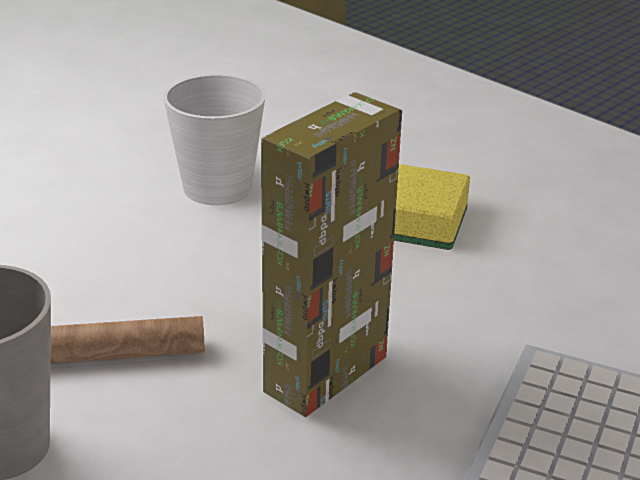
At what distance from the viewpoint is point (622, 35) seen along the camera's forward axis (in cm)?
359.2

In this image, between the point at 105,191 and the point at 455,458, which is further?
the point at 105,191

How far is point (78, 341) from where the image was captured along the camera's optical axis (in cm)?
74.7

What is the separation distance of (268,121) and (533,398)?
0.452 metres

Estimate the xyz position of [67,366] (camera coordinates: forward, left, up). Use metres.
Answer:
(0.758, 0.169, -0.085)

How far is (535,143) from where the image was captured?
3.418 feet

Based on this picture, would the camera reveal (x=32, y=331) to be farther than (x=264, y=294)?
No

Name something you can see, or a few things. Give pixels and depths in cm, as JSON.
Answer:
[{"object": "cup", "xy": [216, 140], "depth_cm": 89.5}]

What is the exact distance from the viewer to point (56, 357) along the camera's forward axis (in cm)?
74.8

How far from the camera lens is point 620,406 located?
709mm

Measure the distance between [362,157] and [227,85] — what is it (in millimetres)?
321

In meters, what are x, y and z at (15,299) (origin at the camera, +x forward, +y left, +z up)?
(0.673, 0.181, -0.035)

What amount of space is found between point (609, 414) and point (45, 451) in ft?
1.136

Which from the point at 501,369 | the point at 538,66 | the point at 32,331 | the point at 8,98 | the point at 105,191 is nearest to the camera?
the point at 32,331

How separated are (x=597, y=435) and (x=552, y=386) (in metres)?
0.050

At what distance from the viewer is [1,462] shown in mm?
659

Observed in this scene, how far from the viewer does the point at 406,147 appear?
3.380 feet

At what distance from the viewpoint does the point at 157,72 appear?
115.7cm
